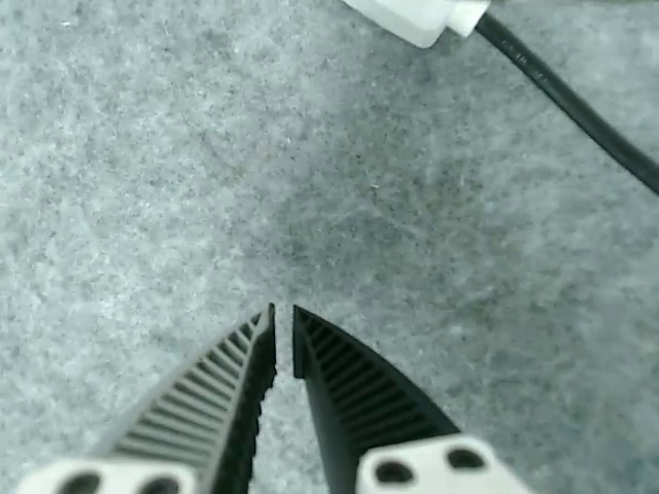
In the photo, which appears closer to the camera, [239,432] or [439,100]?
[239,432]

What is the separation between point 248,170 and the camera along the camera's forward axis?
14.2cm

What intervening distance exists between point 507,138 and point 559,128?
13mm

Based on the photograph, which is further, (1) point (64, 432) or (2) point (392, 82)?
(1) point (64, 432)

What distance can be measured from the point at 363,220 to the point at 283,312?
3.8 cm

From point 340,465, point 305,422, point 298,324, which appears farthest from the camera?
point 305,422

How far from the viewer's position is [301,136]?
0.451ft

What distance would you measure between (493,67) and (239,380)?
10.3cm

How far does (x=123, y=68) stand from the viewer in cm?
14.5

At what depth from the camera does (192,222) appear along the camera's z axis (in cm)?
14.7

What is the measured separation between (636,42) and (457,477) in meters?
0.12

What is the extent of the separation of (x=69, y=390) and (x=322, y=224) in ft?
0.35

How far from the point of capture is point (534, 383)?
133 mm

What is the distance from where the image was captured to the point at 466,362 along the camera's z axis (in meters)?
0.14

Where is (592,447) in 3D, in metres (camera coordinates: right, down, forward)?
(0.076, 0.057, 0.133)

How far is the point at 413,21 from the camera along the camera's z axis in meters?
0.13

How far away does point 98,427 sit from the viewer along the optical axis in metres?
0.16

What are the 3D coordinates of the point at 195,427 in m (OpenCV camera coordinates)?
(-0.023, 0.033, 0.083)

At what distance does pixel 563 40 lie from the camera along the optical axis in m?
0.12

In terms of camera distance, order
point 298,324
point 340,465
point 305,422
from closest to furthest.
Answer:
point 340,465 → point 298,324 → point 305,422

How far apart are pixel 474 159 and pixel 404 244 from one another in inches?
1.20

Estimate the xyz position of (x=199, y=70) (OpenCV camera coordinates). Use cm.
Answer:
(-3.8, -5.3, 14.1)

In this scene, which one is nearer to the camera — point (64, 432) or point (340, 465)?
point (340, 465)
